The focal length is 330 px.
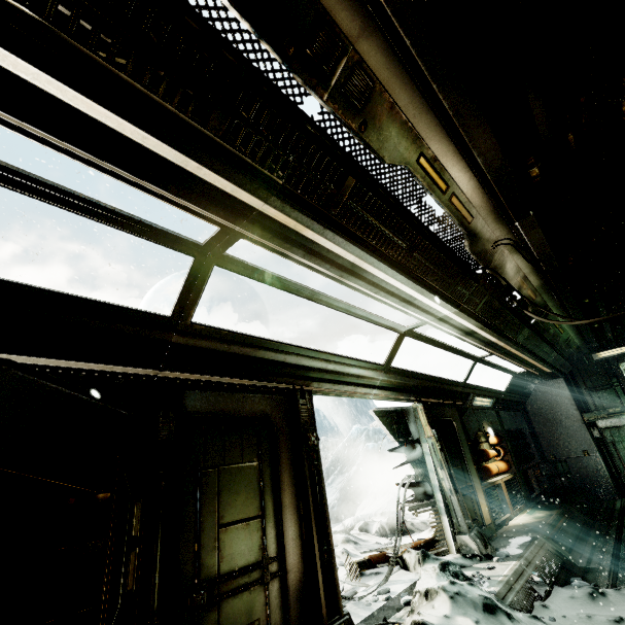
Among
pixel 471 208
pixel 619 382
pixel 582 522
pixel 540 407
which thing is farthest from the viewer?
pixel 540 407

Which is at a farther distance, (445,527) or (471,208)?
(445,527)

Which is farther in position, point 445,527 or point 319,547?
point 445,527

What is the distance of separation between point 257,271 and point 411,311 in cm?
247

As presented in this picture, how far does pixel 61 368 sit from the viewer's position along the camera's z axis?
8.46ft

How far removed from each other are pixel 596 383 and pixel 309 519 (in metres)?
13.0

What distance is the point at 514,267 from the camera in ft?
17.1

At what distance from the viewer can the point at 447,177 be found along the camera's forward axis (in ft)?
10.9

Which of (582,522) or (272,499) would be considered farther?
(582,522)

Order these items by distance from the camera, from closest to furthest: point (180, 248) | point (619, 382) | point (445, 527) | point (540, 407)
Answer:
point (180, 248) → point (445, 527) → point (619, 382) → point (540, 407)

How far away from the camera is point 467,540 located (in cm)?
576

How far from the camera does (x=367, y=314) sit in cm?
463

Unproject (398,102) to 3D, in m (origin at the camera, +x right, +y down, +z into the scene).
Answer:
(0.68, -1.65, 2.57)

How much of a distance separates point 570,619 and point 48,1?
7.32m

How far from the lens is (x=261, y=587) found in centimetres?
311

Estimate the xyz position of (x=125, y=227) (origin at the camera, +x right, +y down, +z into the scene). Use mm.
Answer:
(-1408, -646, 2477)

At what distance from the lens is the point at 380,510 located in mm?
15557

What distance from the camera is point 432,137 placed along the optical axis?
9.50 ft

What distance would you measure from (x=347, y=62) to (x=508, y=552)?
7.31 metres

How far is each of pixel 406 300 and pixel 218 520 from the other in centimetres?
324

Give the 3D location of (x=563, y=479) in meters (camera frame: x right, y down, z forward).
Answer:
(8.24, 5.45, 10.82)

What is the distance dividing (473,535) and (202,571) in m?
5.08

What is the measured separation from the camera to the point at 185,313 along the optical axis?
3.03 m
